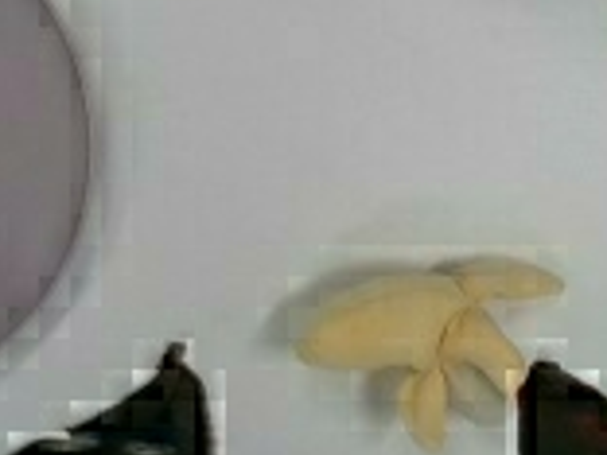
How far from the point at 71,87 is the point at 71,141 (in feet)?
0.084

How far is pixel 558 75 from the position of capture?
0.582 metres

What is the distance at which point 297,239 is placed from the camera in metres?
0.564

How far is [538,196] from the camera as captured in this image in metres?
0.578

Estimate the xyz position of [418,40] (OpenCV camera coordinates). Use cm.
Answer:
(5.4, -8.9, 58.0)

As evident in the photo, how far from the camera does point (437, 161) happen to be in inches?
22.67

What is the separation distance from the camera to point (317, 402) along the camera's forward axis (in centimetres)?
56.3

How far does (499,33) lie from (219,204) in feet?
0.505

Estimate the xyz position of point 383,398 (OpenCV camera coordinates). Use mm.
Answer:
(36, 79, 567)

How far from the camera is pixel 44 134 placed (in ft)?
1.823

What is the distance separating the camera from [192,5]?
56.2 centimetres

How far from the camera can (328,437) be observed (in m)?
0.564

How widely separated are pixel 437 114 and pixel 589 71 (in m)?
0.072

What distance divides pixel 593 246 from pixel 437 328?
85 millimetres

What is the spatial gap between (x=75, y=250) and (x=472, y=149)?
19.2 centimetres

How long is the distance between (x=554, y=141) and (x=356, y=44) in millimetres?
102

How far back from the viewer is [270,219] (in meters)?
0.562

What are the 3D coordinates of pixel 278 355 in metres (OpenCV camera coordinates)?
(-0.012, 0.060, 0.562)
